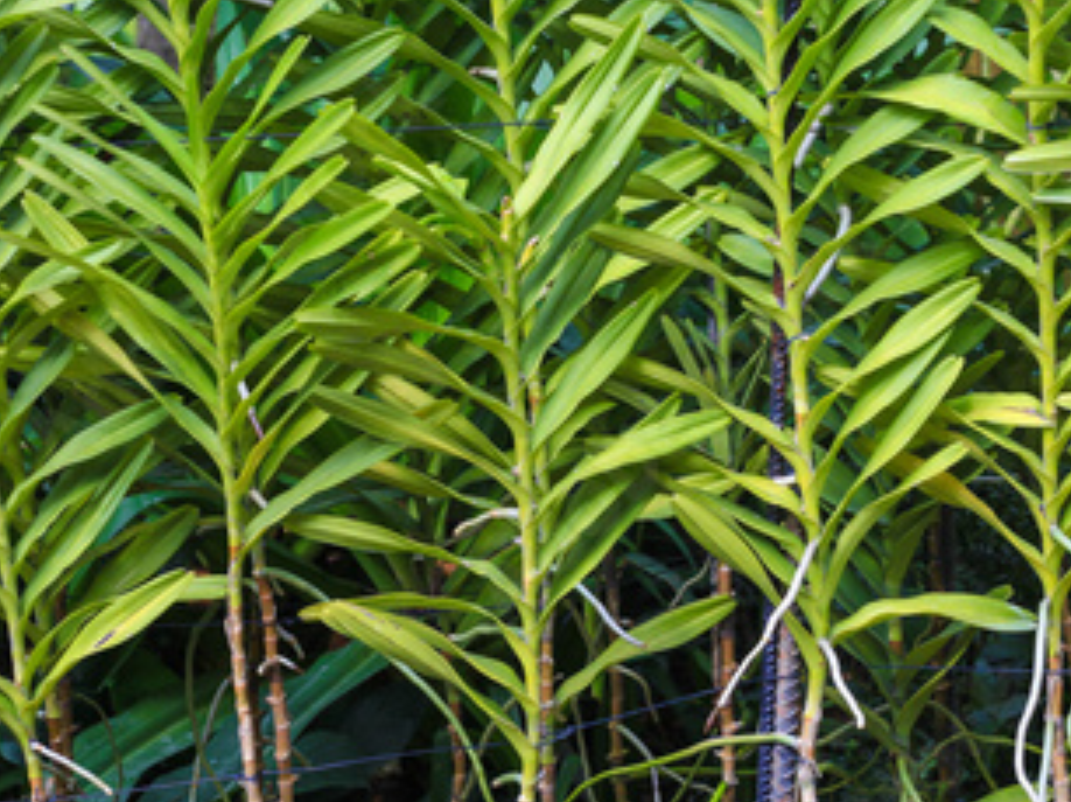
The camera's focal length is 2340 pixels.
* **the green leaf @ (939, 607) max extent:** 0.13 metres
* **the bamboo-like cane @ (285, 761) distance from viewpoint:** 1.61 metres
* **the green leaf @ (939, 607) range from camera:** 1.56 metres
